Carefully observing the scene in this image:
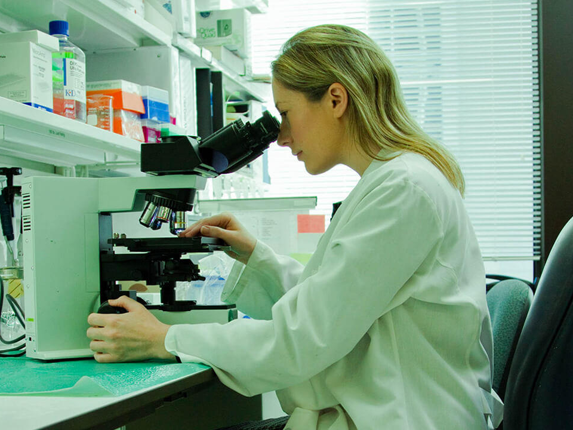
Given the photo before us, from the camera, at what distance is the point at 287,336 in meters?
0.89

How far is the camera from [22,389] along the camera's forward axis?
793mm

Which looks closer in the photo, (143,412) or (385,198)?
(143,412)

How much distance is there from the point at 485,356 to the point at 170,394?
566mm

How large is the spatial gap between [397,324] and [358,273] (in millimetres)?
127

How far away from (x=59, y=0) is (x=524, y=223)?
2.42 m

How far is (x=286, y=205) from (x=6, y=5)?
1145 millimetres

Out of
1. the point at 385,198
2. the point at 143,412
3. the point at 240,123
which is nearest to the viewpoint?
the point at 143,412

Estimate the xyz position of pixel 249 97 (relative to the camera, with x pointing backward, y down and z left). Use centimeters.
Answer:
(-264, -54, 17)

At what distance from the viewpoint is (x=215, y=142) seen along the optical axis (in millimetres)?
1075

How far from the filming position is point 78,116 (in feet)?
4.44

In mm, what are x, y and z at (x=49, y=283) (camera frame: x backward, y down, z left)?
(-1048, 123, 428)

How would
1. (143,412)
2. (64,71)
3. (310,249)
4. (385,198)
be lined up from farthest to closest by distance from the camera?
(310,249), (64,71), (385,198), (143,412)

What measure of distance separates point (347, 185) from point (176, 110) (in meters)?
1.42

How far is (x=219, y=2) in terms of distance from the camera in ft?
7.67

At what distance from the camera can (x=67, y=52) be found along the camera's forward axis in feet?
4.41

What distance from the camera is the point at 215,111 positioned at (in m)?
2.13

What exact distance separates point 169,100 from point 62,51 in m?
0.52

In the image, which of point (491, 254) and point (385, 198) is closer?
point (385, 198)

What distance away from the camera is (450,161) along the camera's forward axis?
3.60ft

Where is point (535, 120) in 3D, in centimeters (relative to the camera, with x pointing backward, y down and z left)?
(-296, -49, -128)

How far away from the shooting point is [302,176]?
3158mm

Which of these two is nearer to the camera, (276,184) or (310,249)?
(310,249)
